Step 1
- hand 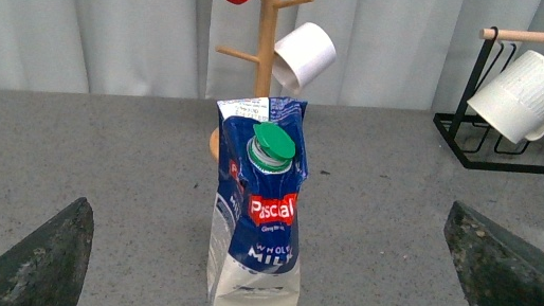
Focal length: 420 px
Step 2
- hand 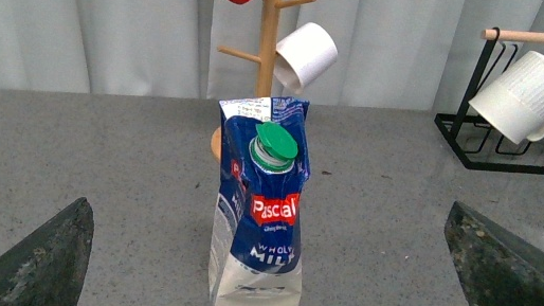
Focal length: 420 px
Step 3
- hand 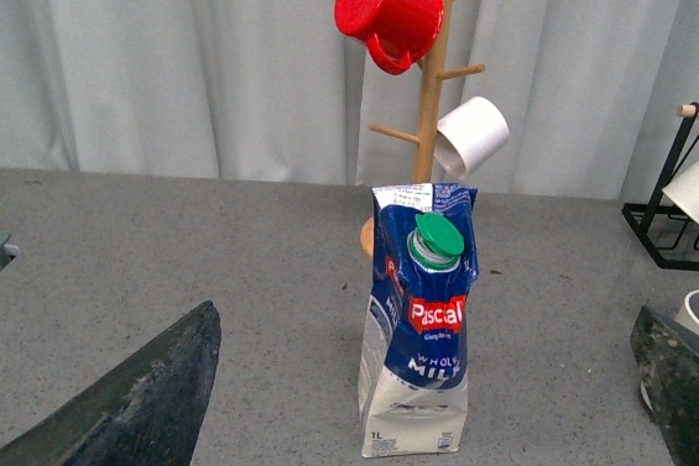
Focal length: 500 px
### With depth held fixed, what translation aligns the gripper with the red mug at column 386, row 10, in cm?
left by 0.2, up by 2.2

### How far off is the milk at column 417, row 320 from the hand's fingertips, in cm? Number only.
17.4

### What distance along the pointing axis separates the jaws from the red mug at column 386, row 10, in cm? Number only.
35.3

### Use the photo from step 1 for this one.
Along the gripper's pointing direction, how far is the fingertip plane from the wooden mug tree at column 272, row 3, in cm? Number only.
40.8

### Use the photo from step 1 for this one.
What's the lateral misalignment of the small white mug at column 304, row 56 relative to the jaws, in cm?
right by 8.4

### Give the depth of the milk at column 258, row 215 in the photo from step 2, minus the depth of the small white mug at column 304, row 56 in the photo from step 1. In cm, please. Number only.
-24.0

